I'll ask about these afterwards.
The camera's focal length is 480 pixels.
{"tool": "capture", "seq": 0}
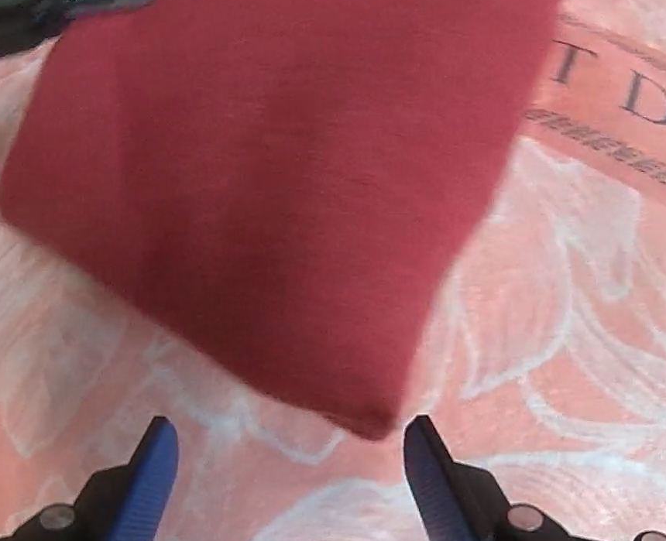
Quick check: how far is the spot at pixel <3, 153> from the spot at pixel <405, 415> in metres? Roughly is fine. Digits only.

0.39

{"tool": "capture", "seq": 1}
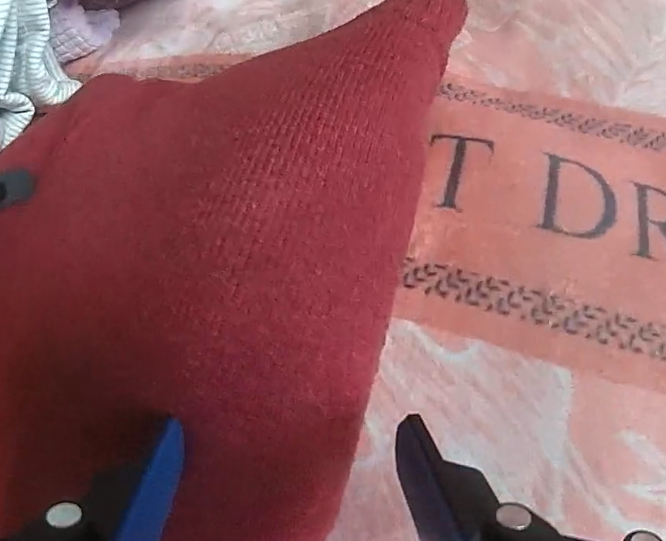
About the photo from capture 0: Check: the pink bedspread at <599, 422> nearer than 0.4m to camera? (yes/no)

yes

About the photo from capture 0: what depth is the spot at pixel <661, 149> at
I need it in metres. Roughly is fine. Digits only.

0.19

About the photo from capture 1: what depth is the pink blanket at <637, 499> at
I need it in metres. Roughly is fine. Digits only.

0.12

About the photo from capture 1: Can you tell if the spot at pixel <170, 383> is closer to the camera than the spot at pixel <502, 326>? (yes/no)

yes

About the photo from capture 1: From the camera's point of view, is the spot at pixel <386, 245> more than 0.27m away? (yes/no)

no

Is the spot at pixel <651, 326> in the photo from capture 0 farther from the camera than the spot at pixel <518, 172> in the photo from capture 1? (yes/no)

no

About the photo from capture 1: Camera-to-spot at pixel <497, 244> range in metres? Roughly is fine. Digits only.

0.18

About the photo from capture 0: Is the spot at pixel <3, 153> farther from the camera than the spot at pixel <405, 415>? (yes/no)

yes

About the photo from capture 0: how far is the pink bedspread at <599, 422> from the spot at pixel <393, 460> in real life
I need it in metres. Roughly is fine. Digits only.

0.08

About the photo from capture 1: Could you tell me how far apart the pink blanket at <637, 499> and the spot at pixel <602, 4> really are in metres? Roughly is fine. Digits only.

0.29

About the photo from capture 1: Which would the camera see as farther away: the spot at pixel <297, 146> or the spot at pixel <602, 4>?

spot at pixel <602, 4>

